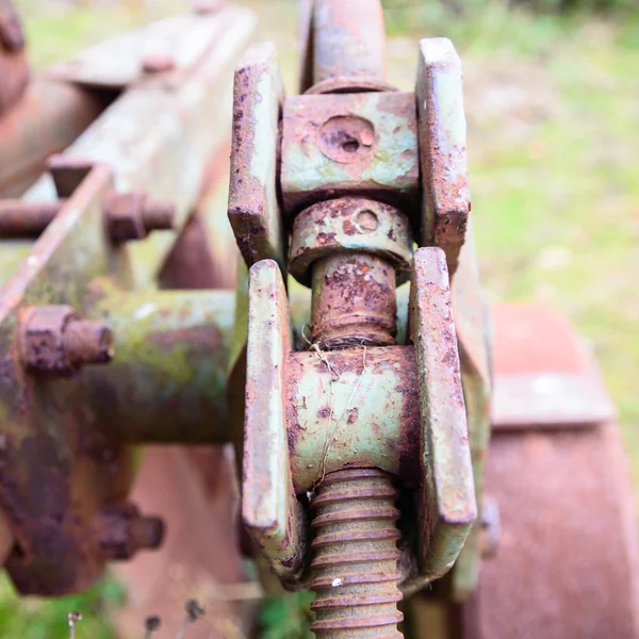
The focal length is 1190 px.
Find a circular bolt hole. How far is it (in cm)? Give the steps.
Pixel: (346, 138)
Edges: (317, 138), (374, 138)
Size in the image = 374 - 317 = 57 px
Actual size ≈ 2.0 cm
Distance from the camera = focal length · actual size / size in the image = 1190 · 2.0 / 57 = 41.8 cm
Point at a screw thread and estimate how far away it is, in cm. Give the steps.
Pixel: (356, 556)
Edges: (356, 469), (356, 637)
Size in the image = 637 - 469 = 168 px
Actual size ≈ 5.2 cm
Distance from the camera = focal length · actual size / size in the image = 1190 · 5.2 / 168 = 36.8 cm
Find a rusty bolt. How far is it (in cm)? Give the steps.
Pixel: (61, 340)
Edges: (18, 333), (112, 347)
Size in the image = √((112 - 18)² + (347 - 333)²) = 95 px
Actual size ≈ 3.6 cm
Distance from the camera = focal length · actual size / size in the image = 1190 · 3.6 / 95 = 45.1 cm
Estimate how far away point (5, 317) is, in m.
0.44
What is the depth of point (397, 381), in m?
0.38
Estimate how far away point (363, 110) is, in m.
0.42
